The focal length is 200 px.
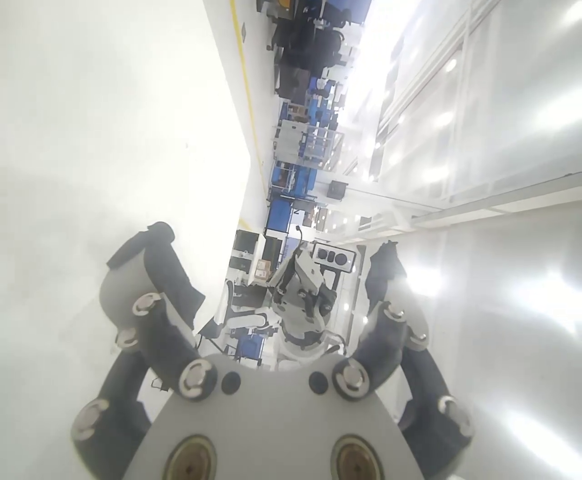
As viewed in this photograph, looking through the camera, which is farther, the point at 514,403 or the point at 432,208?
the point at 432,208

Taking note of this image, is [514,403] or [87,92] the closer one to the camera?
[87,92]

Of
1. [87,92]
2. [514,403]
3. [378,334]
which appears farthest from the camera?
[514,403]

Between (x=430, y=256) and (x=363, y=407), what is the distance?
20.872 feet

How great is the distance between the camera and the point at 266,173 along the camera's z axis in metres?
4.859

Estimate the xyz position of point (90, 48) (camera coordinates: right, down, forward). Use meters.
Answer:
(-0.148, -0.148, 0.158)

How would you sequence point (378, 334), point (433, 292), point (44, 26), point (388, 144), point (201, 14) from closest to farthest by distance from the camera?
point (378, 334) → point (44, 26) → point (201, 14) → point (433, 292) → point (388, 144)

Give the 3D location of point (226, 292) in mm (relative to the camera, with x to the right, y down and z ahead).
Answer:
(-606, 608, 2303)

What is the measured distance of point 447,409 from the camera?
60 mm

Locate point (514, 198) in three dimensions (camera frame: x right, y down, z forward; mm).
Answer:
(4139, -699, 3574)

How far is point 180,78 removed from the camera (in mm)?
270

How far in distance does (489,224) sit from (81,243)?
600.1 cm

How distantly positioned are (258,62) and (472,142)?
4.607m

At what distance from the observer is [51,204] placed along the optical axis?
15.2 cm

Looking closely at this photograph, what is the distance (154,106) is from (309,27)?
3.752 m

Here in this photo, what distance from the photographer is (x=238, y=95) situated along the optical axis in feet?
7.065

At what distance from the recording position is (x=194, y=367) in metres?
0.057

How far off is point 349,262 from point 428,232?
6295mm

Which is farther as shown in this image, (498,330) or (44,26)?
(498,330)

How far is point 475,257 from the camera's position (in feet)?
13.892

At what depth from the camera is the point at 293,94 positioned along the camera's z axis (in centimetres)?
384.0

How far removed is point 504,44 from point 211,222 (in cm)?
651.7

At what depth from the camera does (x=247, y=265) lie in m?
2.383
